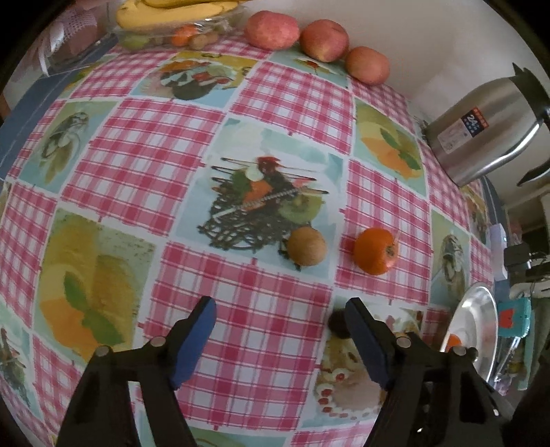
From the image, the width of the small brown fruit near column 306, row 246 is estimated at 26 mm.
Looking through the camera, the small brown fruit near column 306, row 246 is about 132 mm away.
